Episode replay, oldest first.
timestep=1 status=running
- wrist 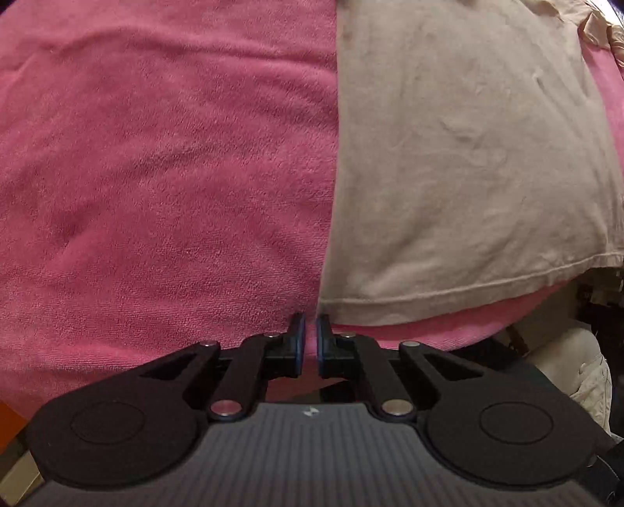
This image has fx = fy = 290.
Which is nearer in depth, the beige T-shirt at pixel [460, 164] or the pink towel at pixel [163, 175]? The pink towel.
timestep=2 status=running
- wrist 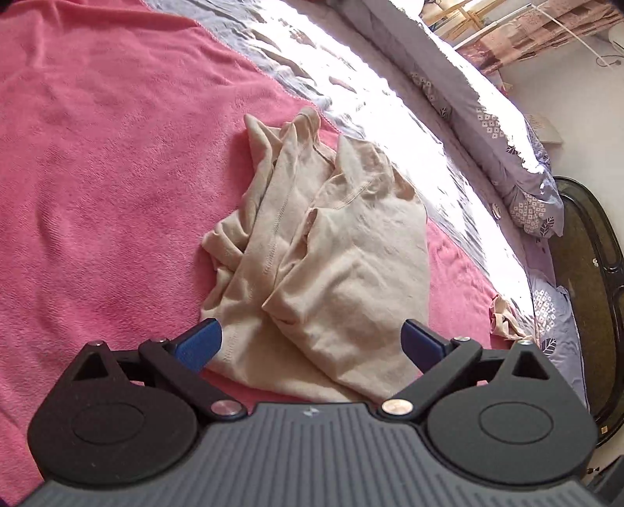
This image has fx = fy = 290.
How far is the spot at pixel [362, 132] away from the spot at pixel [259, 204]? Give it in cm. About 27.7 cm.
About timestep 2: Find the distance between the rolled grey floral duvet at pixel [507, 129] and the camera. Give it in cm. About 80.8 cm.
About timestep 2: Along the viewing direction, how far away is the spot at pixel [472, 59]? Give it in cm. About 147.2 cm.
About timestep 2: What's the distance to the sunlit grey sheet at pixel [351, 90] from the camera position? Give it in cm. About 43.6 cm.
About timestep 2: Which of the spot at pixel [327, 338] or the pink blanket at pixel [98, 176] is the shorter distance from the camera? The pink blanket at pixel [98, 176].
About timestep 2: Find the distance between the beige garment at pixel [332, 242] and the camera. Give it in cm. About 22.7 cm.
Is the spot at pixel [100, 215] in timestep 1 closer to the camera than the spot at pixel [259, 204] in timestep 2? Yes.
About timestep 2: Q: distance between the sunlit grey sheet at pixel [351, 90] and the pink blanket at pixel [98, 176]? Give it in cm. About 42.2 cm.
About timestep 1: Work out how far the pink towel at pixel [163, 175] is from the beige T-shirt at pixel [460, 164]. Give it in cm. About 18.7 cm.
